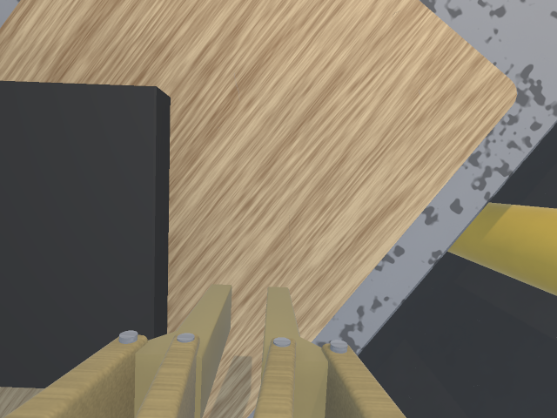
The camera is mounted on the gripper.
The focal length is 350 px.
The point at (448,203) is at a depth of 17.7 centimeters.
The box seen at (80,223) is at a depth of 15.7 centimeters.
The point at (226,414) is at a depth of 18.5 centimeters.
